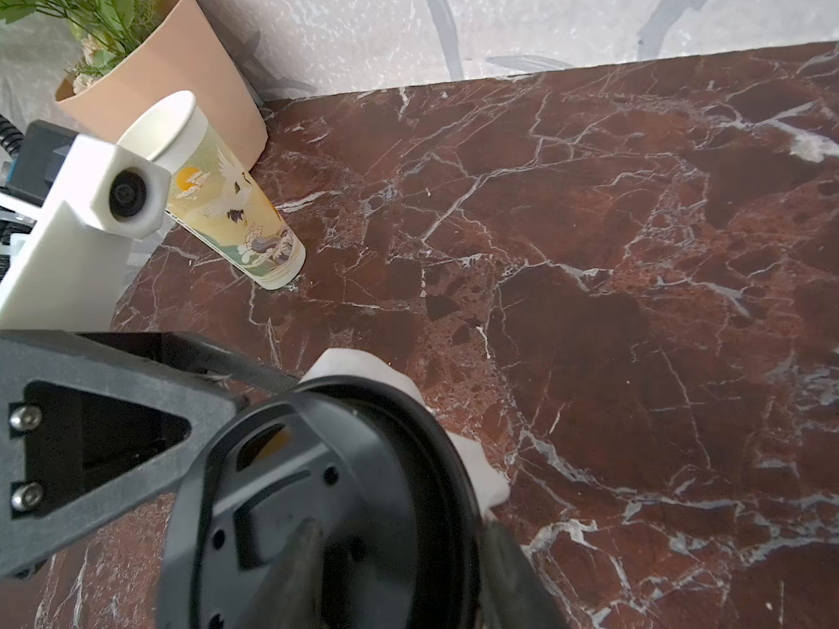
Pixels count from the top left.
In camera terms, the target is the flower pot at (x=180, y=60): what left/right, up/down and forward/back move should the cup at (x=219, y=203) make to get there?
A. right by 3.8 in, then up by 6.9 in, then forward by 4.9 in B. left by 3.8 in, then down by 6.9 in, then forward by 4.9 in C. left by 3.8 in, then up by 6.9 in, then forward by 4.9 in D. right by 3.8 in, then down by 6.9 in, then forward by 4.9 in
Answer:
C
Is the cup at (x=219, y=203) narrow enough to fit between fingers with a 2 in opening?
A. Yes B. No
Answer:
B
